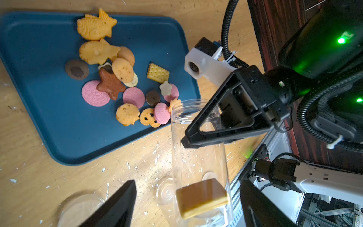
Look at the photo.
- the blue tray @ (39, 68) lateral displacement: 22.1 centimetres left
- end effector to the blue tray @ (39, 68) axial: 13.8 centimetres
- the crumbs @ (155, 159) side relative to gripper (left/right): left
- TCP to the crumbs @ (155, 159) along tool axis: 15.7 centimetres
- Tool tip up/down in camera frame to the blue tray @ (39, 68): up
